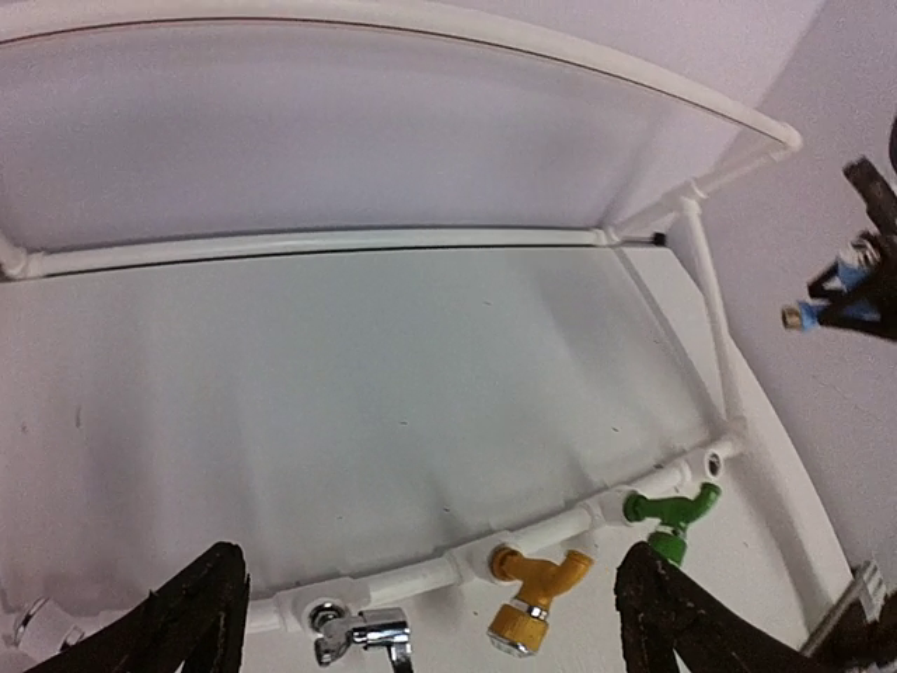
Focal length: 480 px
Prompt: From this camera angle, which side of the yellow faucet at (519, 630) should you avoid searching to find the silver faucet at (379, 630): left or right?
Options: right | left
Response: right

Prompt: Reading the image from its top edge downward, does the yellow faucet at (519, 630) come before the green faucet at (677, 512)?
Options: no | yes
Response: no

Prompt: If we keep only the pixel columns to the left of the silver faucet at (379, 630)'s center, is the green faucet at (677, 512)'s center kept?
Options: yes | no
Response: no

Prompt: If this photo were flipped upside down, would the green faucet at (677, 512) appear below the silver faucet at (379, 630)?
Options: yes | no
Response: yes

